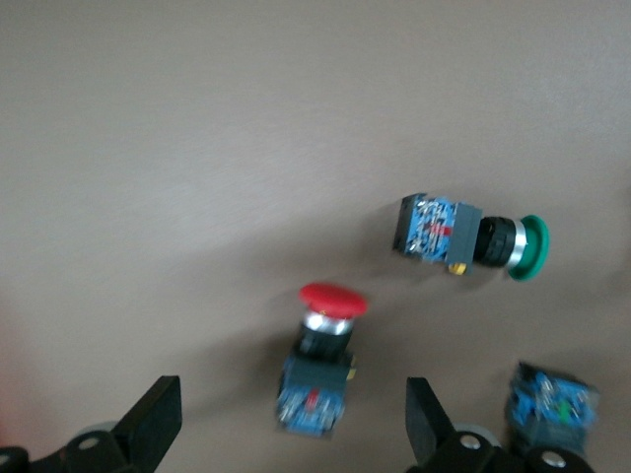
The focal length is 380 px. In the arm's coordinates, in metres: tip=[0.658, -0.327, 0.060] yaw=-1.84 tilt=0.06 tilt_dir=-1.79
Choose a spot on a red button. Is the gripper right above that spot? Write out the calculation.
Red button: pixel (333, 301)
Spot straight below the gripper: (295, 341)
Error right in the image ≈ 0.022 m
Error up in the image ≈ 0.025 m
Image right, in the arm's axes = (cos(yaw), sin(yaw)) = (cos(-1.84), sin(-1.84)) = (-0.266, -0.964)
Image up, in the arm's axes = (-sin(yaw), cos(yaw)) = (0.964, -0.266)
Move = error right * image right + error up * image up = 0.022 * (-0.266, -0.964) + 0.025 * (0.964, -0.266) = (0.018, -0.028) m
New position = tip + move = (0.658, -0.327) + (0.018, -0.028) = (0.676, -0.355) m
Distance to move = sqrt(0.018^2 + (-0.028)^2) = 0.033 m
Lined up (within 0.02 m)? 0.033 >= 0.02, so no
